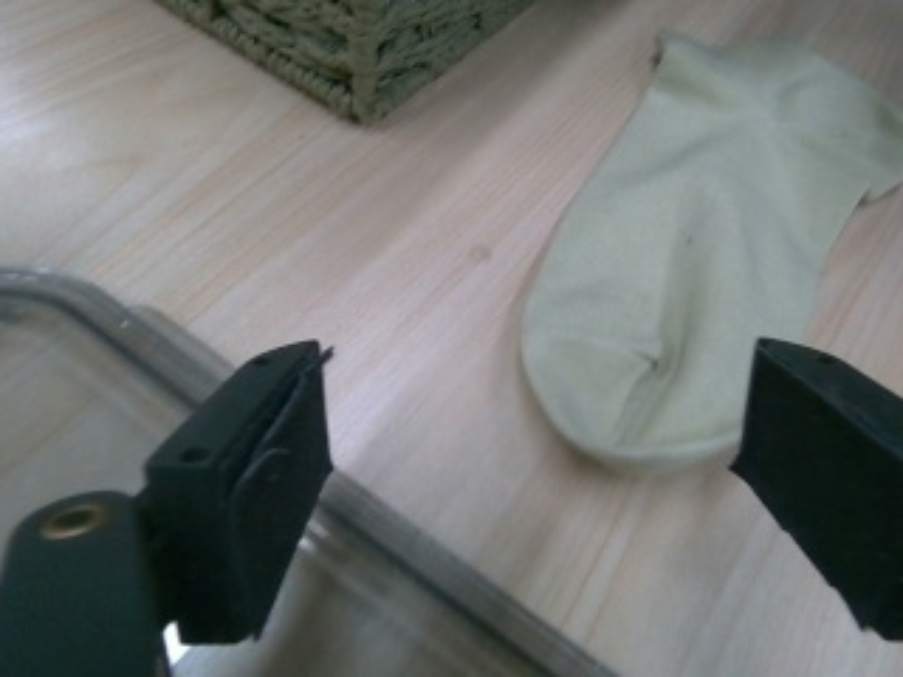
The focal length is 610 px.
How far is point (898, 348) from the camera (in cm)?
17.3
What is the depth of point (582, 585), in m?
0.125
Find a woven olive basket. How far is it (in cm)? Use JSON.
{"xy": [359, 49], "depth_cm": 15.6}
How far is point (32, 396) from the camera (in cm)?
12.3
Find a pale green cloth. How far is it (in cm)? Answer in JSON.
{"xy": [760, 142], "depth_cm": 20.8}
